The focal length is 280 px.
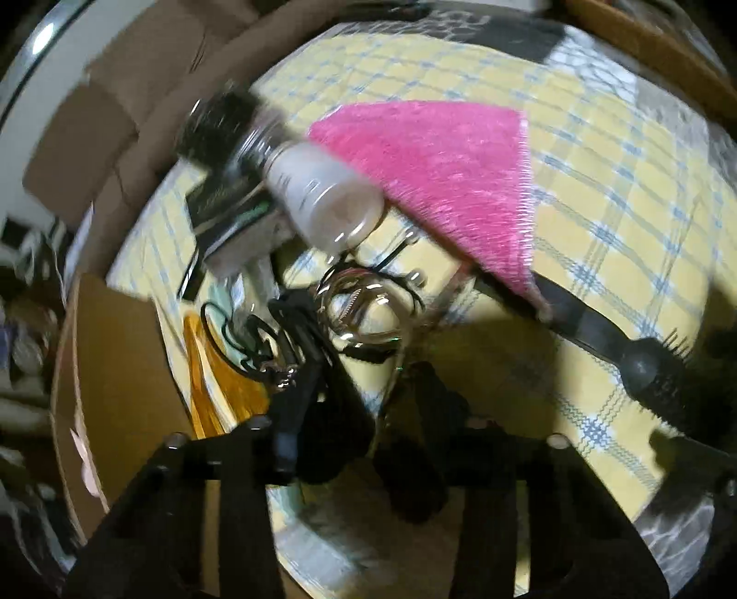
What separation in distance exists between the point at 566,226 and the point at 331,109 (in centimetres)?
21.3

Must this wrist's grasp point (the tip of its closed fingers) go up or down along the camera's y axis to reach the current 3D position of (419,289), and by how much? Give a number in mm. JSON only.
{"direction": "up", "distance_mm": 39}

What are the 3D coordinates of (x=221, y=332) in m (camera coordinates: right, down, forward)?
(-0.100, 0.024, 0.176)

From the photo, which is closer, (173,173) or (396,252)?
(396,252)

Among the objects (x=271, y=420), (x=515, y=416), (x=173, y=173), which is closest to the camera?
(x=271, y=420)

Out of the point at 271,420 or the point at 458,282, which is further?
the point at 458,282

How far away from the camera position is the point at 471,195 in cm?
11.4

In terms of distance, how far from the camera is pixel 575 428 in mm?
92

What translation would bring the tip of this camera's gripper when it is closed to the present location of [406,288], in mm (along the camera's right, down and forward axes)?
(20, -39, 12)

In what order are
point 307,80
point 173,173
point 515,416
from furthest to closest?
1. point 173,173
2. point 307,80
3. point 515,416

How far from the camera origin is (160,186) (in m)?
0.33

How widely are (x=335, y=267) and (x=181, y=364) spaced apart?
5.89 inches

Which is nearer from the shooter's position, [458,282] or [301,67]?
[458,282]

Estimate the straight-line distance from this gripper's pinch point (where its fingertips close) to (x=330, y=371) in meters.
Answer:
0.02

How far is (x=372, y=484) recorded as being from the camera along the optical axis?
11.8 centimetres

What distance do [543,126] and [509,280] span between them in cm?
13.4

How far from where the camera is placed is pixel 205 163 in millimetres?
175

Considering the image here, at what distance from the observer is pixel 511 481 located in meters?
0.05

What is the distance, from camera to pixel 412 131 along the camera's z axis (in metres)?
0.15

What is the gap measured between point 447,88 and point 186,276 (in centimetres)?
26.3

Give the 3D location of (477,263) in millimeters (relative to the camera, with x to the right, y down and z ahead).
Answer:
(55, -17, 133)

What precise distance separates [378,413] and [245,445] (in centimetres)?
7.7

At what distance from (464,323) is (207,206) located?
0.16 metres

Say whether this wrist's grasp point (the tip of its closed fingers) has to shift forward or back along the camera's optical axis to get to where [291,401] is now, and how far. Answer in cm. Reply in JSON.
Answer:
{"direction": "back", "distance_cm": 4.4}

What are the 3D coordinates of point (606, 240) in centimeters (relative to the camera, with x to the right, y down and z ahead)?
(12.6, -3.0, 10.7)

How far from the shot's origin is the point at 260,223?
0.13 m

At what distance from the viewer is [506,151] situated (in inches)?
5.10
